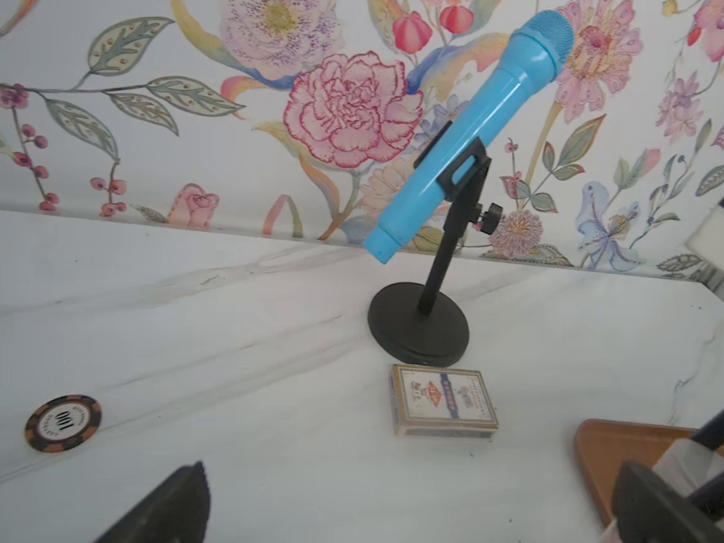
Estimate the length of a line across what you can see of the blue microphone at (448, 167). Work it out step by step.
Physical size ~ 23.1 cm
Endpoints: (379, 260), (563, 16)
Size in pixels = sqrt((563 - 379)**2 + (260 - 16)**2) = 306 px
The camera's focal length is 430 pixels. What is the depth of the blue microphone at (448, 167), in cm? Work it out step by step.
Depth = focal length * physical size / size in pixels = 430 * 23.1 / 306 = 32.5 cm
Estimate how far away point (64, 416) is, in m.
0.288
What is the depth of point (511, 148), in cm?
58.3
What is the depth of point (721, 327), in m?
0.671
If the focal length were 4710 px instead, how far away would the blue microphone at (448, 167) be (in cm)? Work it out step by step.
Depth = focal length * physical size / size in pixels = 4710 * 23.1 / 306 = 355.6 cm
